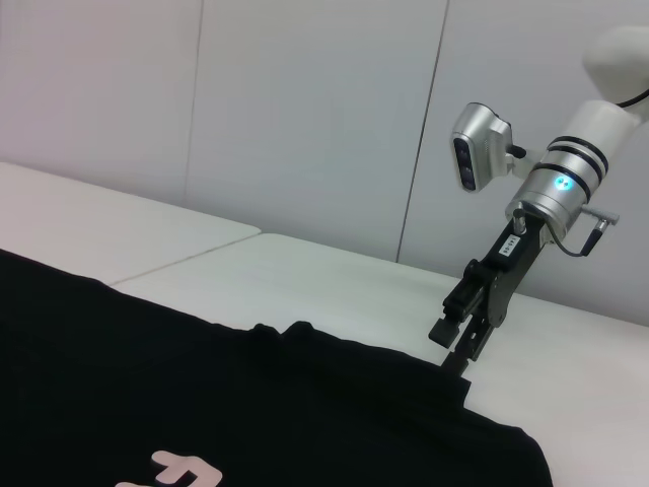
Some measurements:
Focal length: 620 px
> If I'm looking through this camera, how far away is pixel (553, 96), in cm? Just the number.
76.5
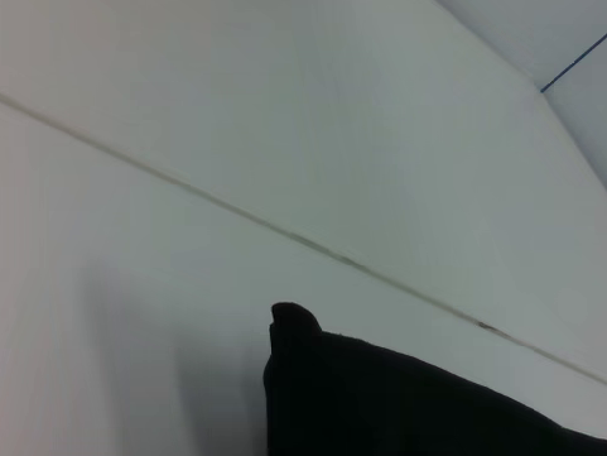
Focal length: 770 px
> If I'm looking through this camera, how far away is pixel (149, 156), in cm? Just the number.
29.8
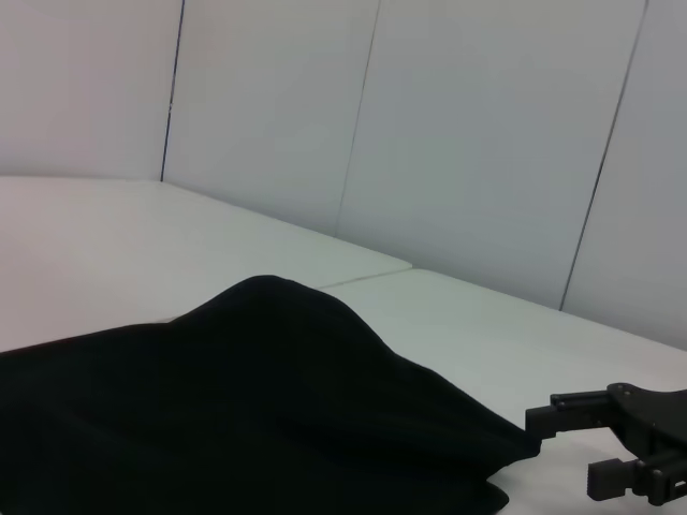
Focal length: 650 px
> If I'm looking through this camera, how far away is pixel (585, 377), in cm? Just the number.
60.7
